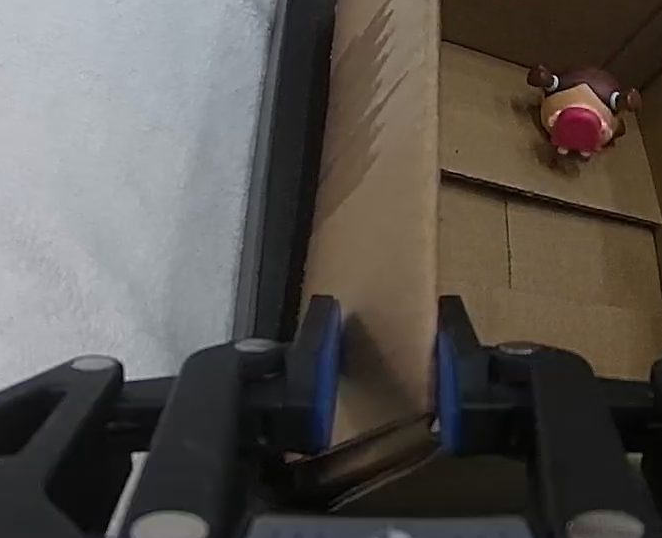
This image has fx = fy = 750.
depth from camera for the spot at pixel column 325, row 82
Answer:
About 265 millimetres.
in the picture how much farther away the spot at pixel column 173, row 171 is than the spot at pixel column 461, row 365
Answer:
About 133 millimetres.
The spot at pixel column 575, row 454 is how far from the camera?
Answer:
About 76 millimetres.
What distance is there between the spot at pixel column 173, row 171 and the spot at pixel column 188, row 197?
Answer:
About 10 millimetres.
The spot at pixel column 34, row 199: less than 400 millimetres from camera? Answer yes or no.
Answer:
Yes.
